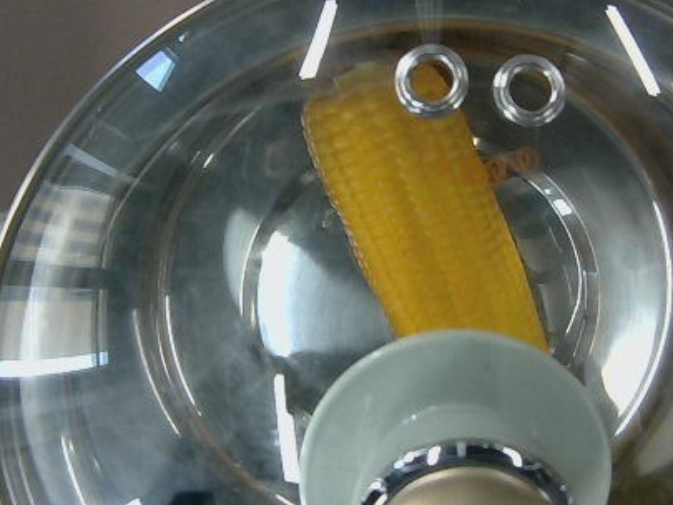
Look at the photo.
From this vantage point, how far off is the spot at pixel (502, 490) (meters)?
0.140 m

Give me the depth of the spot at pixel (614, 191). Measure in meters.
0.258 m

I need to know which is nearer the camera, the spot at pixel (620, 175) or the spot at pixel (439, 387).
The spot at pixel (439, 387)

What depth would a depth sensor at the camera report for the spot at pixel (392, 118) (meters)?
0.217 m

Camera distance of the spot at pixel (162, 372) (meters)?
0.258 m

